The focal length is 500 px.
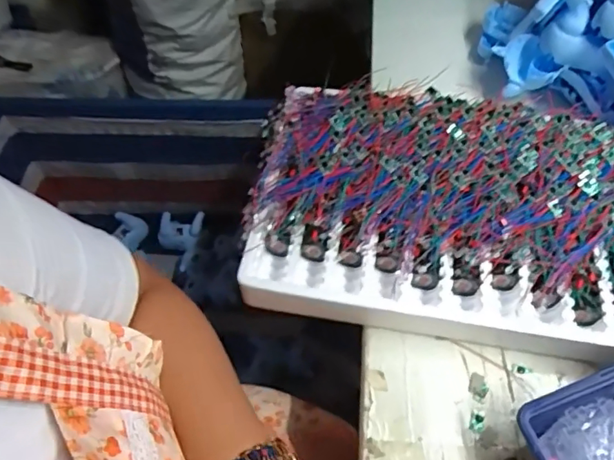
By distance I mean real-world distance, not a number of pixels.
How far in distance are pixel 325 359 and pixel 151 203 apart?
23.39 inches

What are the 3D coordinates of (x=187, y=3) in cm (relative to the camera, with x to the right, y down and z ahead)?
(-24.2, -45.9, 101.4)

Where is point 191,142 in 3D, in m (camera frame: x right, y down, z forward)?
(-0.249, -0.189, 1.085)

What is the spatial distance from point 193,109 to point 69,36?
18.43 inches

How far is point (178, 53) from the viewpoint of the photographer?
1117mm

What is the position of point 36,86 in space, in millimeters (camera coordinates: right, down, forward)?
(-595, -318, 1114)

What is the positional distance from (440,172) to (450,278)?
3.86 inches

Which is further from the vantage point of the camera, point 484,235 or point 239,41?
point 239,41

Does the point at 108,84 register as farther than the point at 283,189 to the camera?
Yes

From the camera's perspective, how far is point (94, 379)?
0.761 feet

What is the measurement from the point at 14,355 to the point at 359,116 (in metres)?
0.367

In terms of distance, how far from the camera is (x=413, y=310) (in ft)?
1.297

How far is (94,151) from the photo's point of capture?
1114 mm

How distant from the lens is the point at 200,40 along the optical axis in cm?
110.3

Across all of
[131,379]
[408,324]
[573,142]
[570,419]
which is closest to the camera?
[131,379]

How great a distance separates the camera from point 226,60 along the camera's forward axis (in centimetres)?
116.5

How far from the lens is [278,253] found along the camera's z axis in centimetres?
46.0

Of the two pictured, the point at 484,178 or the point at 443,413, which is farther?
the point at 484,178

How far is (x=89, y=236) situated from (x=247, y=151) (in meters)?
0.796

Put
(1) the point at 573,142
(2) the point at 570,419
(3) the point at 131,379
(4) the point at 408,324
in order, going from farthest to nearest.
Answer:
(1) the point at 573,142 > (4) the point at 408,324 > (2) the point at 570,419 > (3) the point at 131,379

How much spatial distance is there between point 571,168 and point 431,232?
145 mm

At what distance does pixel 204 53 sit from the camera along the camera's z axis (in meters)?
1.126

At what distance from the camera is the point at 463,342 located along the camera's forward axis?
419mm
